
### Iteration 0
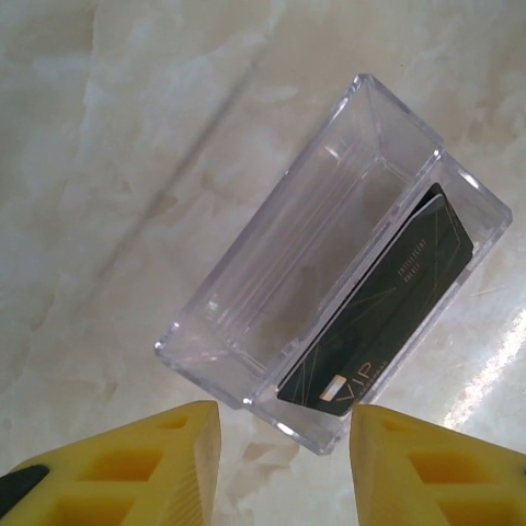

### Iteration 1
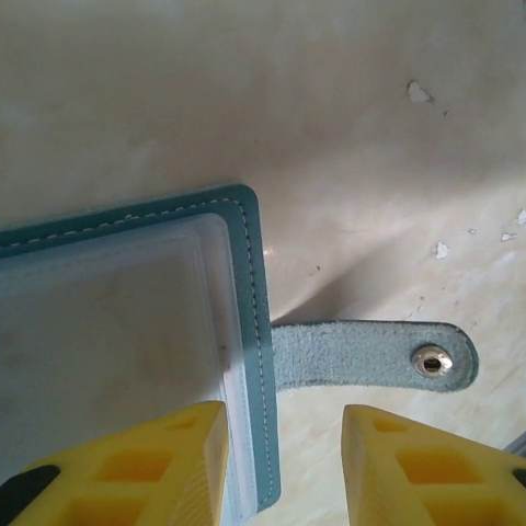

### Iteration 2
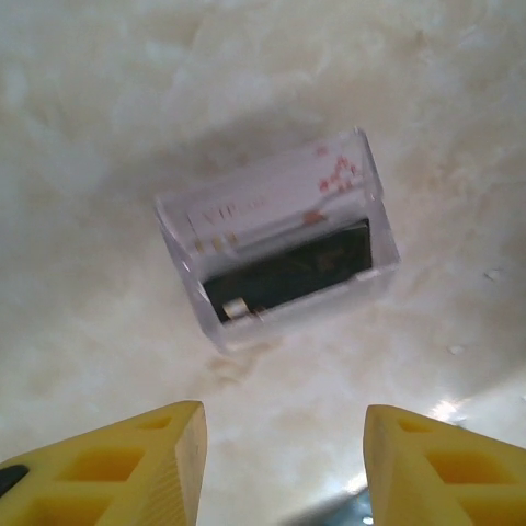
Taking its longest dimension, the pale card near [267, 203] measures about 0.085 metres.
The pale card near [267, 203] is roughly 0.036 metres across.
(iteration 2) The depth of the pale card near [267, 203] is 0.201 metres.
